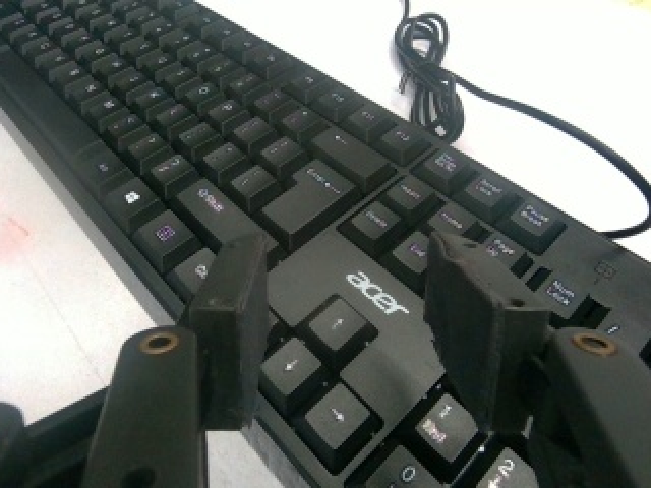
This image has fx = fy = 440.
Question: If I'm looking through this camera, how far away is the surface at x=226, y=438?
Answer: Around 0.132 metres.

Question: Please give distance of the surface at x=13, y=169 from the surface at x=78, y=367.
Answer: Around 0.115 metres.

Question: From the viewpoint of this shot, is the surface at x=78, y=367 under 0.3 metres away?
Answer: Yes.

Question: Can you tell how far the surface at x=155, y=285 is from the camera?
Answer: Around 0.148 metres.

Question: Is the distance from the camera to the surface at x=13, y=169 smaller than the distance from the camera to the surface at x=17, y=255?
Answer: No.

